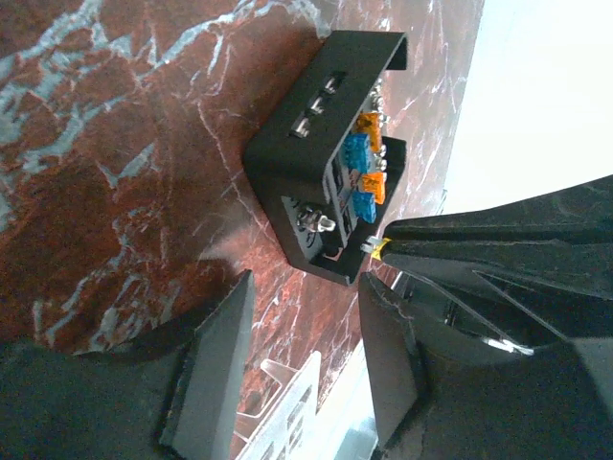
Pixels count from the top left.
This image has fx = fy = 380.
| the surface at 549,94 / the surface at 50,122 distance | 73.6 centimeters |
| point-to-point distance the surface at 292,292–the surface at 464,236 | 9.6 centimeters |
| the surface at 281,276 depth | 18.5 centimeters |
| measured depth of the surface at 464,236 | 14.5 centimeters |
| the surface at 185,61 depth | 9.9 centimeters |
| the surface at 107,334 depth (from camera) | 10.0 centimeters |
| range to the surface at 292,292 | 20.3 centimeters |
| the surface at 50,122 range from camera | 7.3 centimeters |
